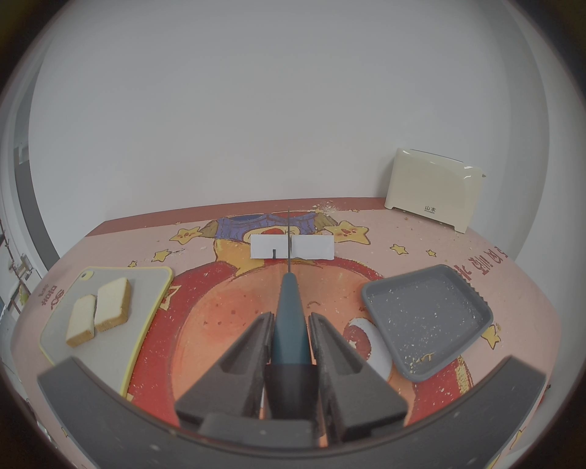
Can you see whether the white slotted holder located at 313,247 or pixel 379,129 is farther from the camera?
Pixel 379,129

What's the distance to pixel 237,179 from the camera position (centimetres)? A rough figure will do.
38 cm

distance from the white slotted holder located at 313,247 to pixel 352,203 (centimetres)? A rough figure will do.
25 cm

Could you tell me how far apart pixel 190,204 and pixel 325,109 really are (centimetres)? A rough figure will do.
43 cm

How far back from the lens is pixel 325,259 (centimetres)? A rough figure will do.
21 cm

what's the gap in depth from pixel 325,109 to pixel 190,204
Report lengths in centimetres. A rough figure will do.
8 cm

I'm wondering how far pixel 379,129 is from pixel 325,259. Report lengths in centimetres. A rough figure will do.
39 cm

Can you tell how far pixel 352,203 is from the camera (centimetres)? A rough figure will do.
40 cm

